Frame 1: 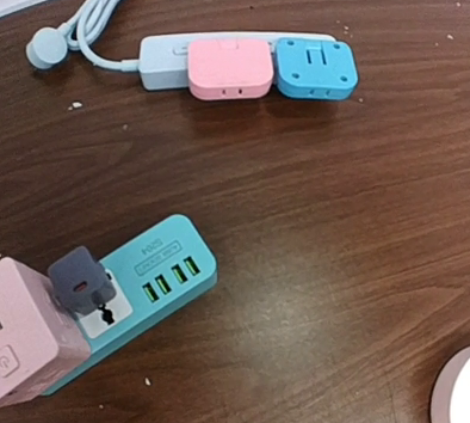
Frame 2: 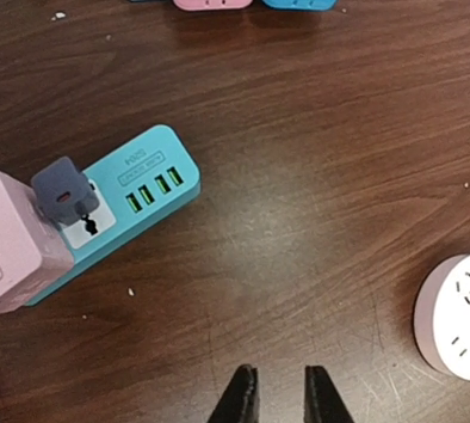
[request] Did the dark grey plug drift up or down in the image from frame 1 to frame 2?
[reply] Up
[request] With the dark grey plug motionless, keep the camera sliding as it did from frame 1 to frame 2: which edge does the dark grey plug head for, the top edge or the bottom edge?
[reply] The top edge
